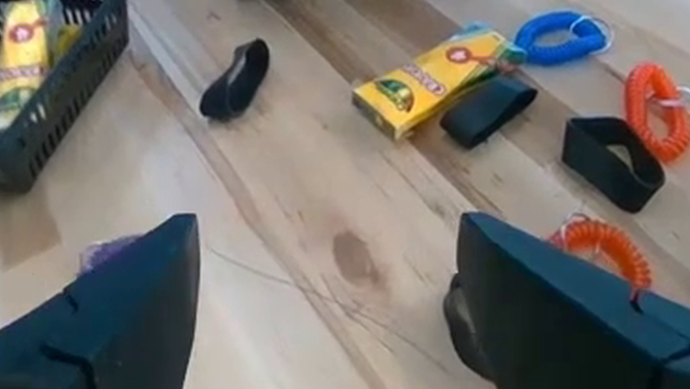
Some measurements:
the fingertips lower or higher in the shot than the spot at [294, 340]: Higher.
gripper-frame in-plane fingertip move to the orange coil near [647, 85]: 18.9 cm right, then 3.8 cm down.
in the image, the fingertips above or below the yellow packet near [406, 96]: Below.
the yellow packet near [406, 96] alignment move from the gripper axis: 5.5 cm right, then 4.3 cm down.
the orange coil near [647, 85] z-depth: 33.2 cm.
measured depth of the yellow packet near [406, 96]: 32.9 cm.
